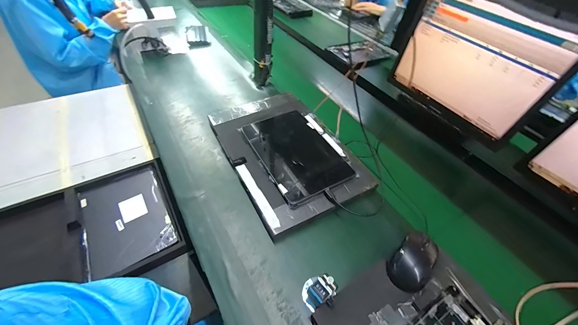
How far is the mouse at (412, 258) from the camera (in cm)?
42.3
